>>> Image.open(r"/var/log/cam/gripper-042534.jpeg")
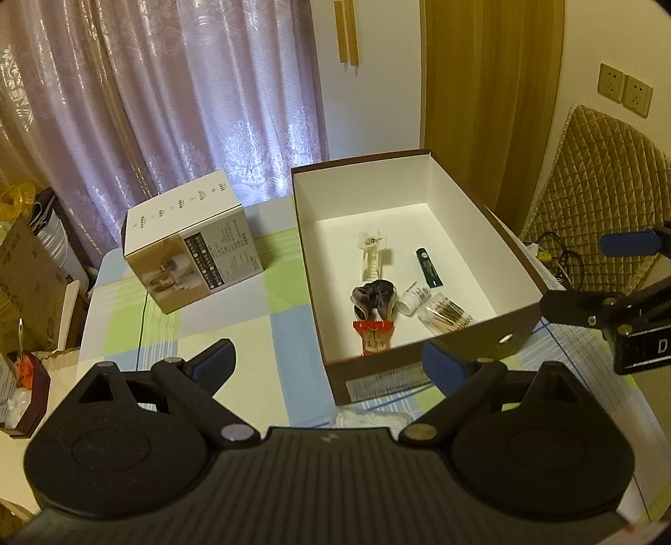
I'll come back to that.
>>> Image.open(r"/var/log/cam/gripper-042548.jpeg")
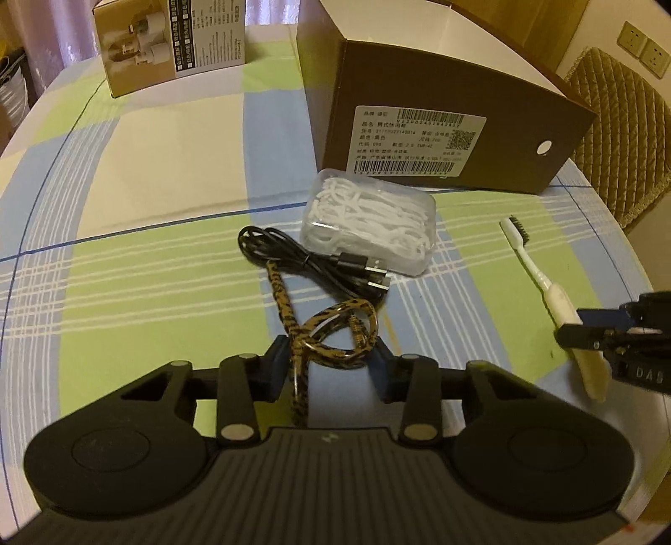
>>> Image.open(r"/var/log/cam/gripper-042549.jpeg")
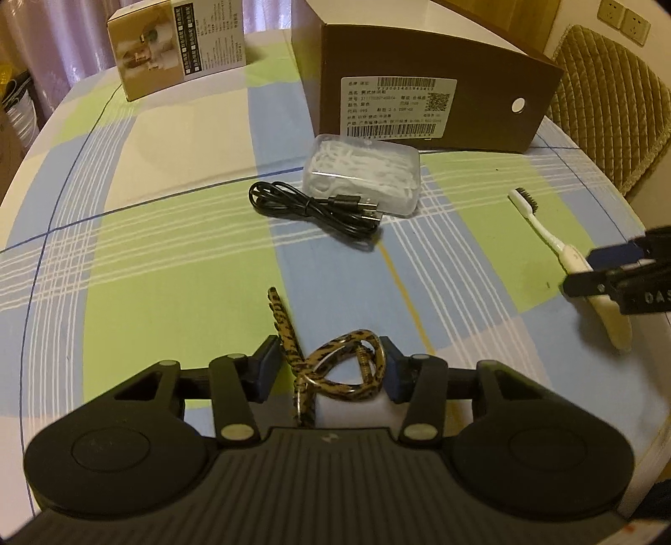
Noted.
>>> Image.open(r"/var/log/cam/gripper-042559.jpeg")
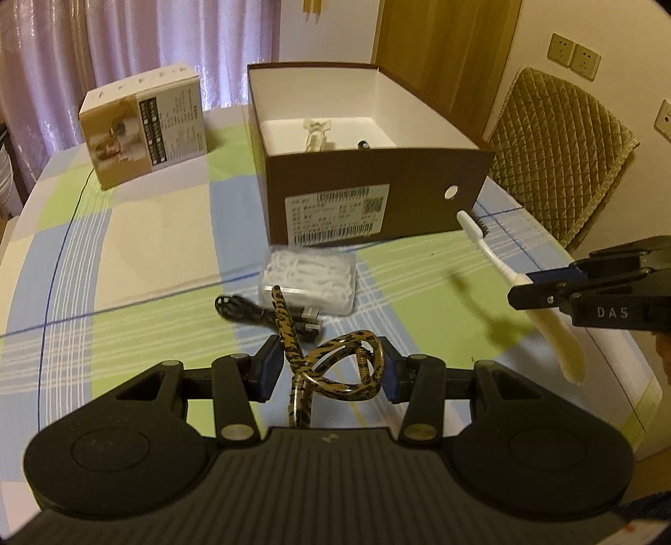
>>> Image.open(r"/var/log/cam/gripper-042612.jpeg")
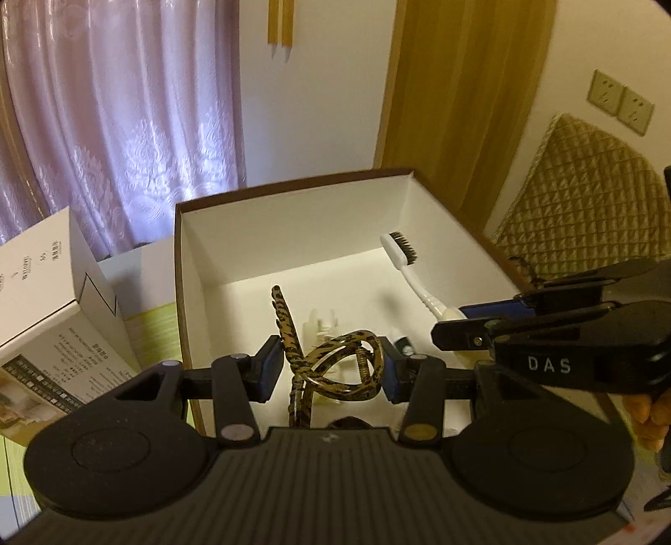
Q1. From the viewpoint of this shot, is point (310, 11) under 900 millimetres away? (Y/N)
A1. Y

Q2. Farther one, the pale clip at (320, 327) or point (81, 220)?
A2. point (81, 220)

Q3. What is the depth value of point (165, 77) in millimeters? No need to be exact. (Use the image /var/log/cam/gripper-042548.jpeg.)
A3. 300

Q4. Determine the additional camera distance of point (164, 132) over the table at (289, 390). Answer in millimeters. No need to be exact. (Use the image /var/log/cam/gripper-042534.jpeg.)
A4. 804

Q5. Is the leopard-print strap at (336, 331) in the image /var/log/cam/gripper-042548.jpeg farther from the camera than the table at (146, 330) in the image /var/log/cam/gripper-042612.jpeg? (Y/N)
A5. N

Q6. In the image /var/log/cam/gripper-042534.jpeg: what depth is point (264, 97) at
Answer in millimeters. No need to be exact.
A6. 1223

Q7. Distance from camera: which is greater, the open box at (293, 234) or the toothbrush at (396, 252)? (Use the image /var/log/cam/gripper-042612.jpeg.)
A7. open box

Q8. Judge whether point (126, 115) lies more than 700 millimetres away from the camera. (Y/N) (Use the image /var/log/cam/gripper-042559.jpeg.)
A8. N

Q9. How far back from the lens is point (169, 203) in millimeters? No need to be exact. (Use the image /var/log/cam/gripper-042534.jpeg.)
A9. 429

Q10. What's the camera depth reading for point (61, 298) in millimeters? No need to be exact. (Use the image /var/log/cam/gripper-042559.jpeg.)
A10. 255

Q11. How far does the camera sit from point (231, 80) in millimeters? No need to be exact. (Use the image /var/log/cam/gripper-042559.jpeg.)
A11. 1236

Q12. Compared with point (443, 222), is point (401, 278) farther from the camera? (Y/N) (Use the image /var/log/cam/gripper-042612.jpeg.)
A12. Y

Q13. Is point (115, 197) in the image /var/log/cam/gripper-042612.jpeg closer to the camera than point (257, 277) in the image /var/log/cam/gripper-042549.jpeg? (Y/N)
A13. N

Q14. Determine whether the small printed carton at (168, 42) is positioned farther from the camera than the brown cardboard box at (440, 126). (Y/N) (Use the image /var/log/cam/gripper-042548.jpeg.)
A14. Y

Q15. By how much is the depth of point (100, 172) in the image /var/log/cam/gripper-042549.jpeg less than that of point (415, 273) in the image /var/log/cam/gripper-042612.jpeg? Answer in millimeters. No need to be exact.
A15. 120

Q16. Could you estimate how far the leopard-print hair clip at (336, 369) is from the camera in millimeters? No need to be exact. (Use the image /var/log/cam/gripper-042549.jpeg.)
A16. 161

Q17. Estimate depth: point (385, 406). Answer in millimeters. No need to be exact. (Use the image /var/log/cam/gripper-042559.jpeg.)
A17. 229

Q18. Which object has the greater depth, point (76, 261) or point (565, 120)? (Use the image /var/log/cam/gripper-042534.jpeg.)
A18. point (76, 261)

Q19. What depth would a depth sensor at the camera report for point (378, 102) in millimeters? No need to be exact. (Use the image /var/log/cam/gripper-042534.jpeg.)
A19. 781

